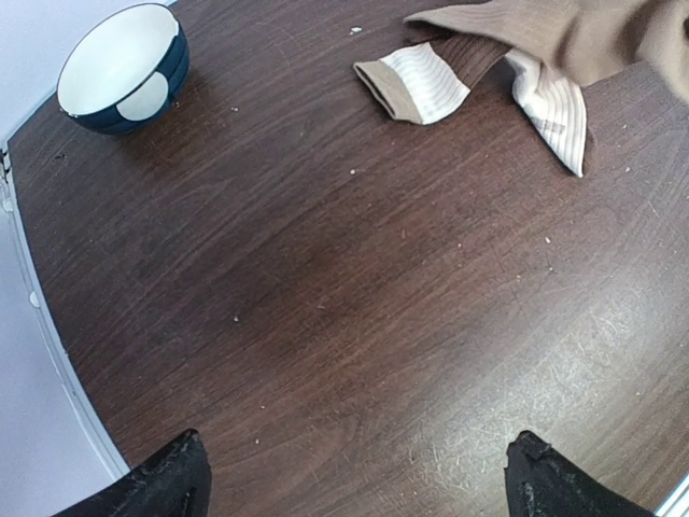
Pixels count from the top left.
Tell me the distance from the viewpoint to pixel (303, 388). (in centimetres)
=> About 22.9 centimetres.
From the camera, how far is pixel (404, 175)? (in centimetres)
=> About 25.0 centimetres.
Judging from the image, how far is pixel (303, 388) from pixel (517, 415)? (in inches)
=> About 6.0 inches.
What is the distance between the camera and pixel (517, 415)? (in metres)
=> About 0.225 metres.
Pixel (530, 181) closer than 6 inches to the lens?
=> No.
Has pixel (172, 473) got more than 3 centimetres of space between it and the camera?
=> Yes.
